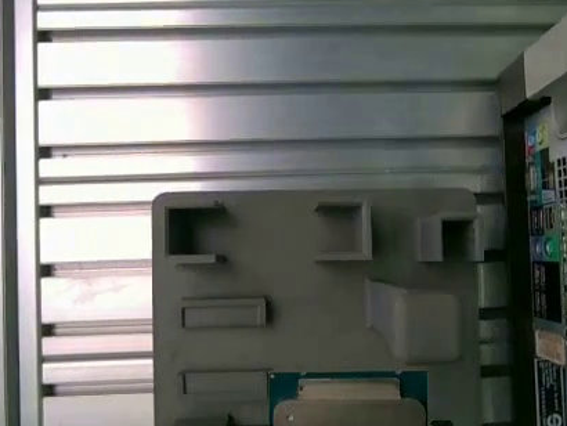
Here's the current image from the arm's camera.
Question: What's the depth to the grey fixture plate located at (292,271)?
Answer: Approximately 36.6 cm.

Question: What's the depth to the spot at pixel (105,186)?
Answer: Approximately 38.0 cm.

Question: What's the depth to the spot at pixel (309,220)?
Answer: Approximately 36.9 cm.

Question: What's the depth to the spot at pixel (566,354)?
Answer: Approximately 30.8 cm.

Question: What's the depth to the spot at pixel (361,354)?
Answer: Approximately 36.2 cm.

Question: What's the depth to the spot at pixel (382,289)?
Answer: Approximately 31.4 cm.

